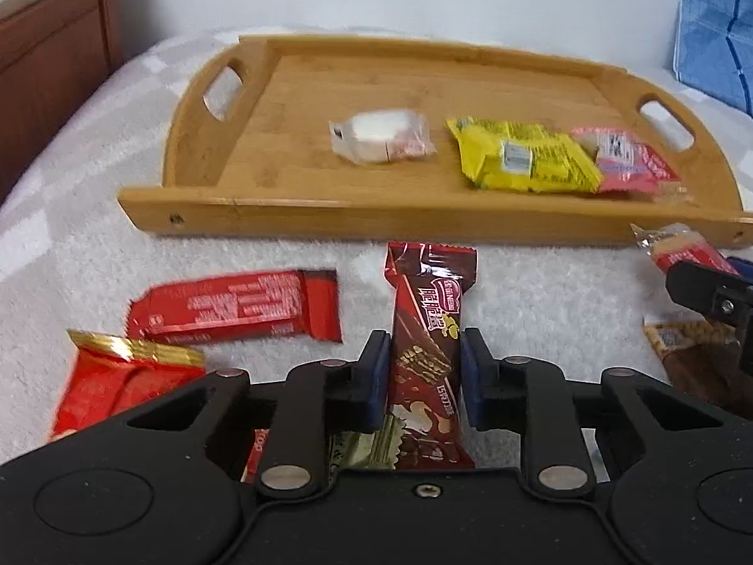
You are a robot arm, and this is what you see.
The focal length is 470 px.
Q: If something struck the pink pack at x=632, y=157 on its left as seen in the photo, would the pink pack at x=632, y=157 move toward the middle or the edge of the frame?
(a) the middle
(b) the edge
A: b
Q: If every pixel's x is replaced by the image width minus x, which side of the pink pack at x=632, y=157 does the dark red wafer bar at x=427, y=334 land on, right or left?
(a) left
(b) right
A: b
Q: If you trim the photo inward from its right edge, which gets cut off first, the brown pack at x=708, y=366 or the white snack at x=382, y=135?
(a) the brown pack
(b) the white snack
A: a
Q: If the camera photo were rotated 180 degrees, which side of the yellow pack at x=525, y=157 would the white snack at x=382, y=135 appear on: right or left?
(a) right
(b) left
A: a
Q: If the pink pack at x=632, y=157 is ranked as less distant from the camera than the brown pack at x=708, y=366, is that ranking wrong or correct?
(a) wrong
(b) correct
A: a
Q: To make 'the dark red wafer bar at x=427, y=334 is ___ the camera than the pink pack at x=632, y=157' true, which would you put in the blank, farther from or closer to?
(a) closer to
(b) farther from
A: a
